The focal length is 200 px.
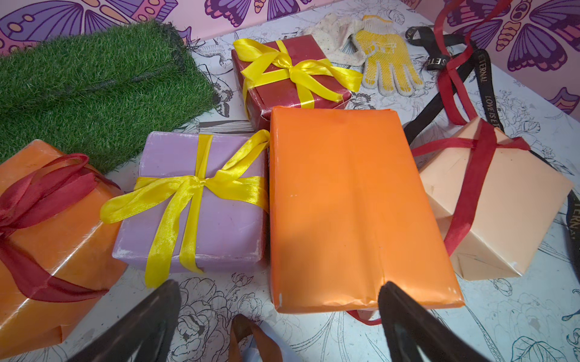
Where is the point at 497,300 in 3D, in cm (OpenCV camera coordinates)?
(26.6, 14.2, 24.8)

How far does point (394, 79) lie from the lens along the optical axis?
40.9 cm

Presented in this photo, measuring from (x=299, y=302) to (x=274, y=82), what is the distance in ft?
0.81

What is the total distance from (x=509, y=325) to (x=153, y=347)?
367 mm

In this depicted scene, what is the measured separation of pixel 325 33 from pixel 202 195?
1.389ft

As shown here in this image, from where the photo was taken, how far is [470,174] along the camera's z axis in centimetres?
24.9

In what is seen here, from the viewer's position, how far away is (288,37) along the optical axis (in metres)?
0.46

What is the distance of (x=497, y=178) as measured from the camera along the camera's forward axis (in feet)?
0.81

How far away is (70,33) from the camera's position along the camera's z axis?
33.5 centimetres

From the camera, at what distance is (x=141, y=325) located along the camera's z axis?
70 mm

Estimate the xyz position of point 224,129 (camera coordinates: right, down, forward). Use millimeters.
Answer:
(-91, -72, 333)

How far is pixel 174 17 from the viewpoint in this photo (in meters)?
0.40

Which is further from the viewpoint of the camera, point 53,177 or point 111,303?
point 111,303

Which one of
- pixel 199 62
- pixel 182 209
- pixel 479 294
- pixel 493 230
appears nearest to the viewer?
pixel 182 209

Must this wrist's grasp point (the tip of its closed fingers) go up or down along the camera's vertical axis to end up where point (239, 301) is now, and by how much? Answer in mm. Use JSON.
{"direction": "down", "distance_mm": 82}

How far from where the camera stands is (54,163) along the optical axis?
0.20 metres

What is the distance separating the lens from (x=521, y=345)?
22.9 centimetres

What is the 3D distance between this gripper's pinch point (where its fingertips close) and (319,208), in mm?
84

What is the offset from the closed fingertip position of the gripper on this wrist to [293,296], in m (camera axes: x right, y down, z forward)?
(0.009, 0.027, 0.046)

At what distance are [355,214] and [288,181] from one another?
2.41 inches

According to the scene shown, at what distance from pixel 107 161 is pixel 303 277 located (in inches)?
11.92

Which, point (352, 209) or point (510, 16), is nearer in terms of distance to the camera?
point (352, 209)

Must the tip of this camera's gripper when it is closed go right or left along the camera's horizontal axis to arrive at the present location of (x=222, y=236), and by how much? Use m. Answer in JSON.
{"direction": "left", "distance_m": 0.053}

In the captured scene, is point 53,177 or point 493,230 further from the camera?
point 493,230

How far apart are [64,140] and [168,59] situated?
187 mm

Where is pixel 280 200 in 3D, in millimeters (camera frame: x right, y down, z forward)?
(0, 18, 172)

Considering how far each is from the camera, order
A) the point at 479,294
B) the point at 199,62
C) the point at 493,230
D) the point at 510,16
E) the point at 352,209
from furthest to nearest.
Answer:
1. the point at 510,16
2. the point at 199,62
3. the point at 479,294
4. the point at 493,230
5. the point at 352,209
